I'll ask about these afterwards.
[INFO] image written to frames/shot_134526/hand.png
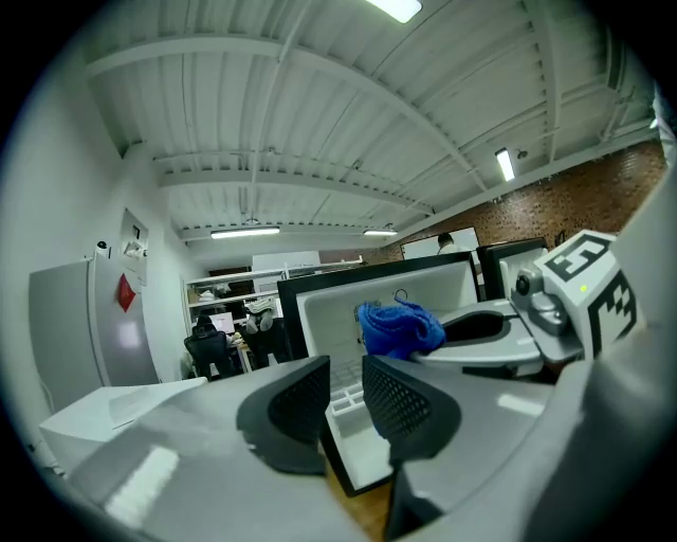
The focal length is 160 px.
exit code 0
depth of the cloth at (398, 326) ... 11.5 cm
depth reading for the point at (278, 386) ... 6.1 cm
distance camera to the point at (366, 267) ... 23.6 cm
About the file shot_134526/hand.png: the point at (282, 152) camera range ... 159.0 cm
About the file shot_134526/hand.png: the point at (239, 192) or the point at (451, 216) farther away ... the point at (451, 216)
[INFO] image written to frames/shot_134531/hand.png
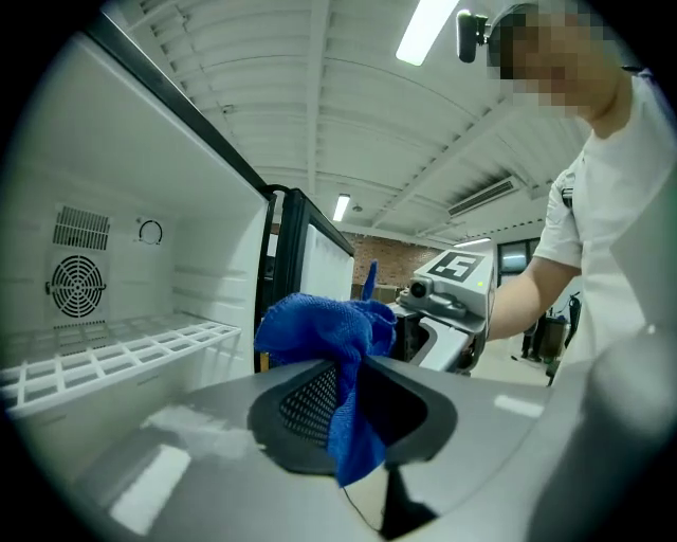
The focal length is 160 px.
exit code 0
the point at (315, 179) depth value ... 261.3 cm
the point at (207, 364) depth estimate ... 20.5 cm
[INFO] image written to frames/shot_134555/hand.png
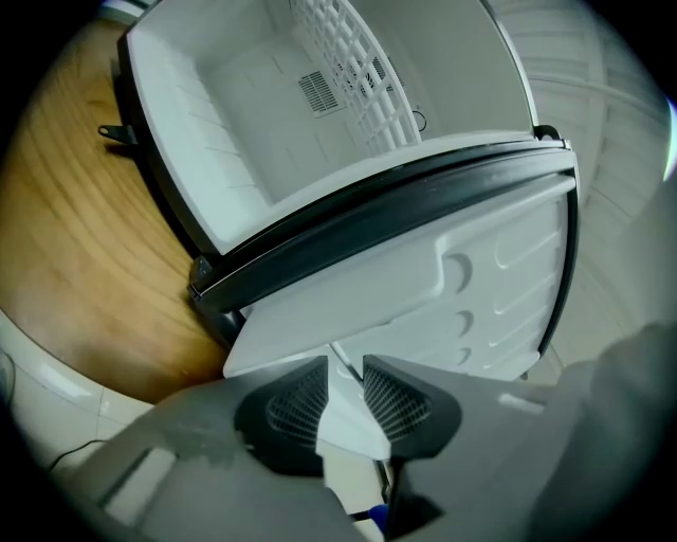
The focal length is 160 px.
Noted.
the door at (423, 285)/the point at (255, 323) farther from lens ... the point at (255, 323)
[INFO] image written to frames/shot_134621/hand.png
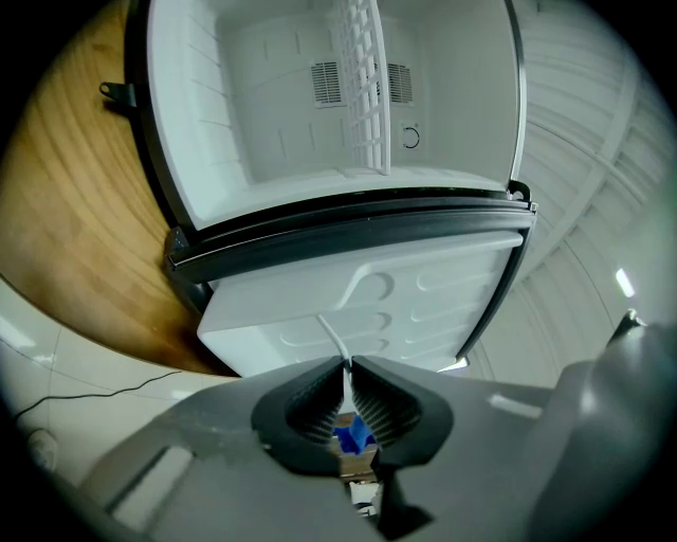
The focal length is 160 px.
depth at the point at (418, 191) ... 15.6 cm
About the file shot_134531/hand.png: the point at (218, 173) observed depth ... 12.9 cm
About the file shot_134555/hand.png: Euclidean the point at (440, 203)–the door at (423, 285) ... 6.0 cm
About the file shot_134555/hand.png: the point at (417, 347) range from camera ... 14.1 cm
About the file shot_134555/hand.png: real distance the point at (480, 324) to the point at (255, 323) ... 20.7 cm
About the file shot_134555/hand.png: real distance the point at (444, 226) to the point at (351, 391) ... 19.1 cm
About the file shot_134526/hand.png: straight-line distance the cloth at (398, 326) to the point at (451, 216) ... 467.0 cm
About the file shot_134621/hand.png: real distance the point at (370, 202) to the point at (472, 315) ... 25.7 cm
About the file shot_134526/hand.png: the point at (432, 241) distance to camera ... 205.9 cm
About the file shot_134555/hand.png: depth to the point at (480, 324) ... 13.5 cm
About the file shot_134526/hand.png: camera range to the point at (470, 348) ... 9.4 cm
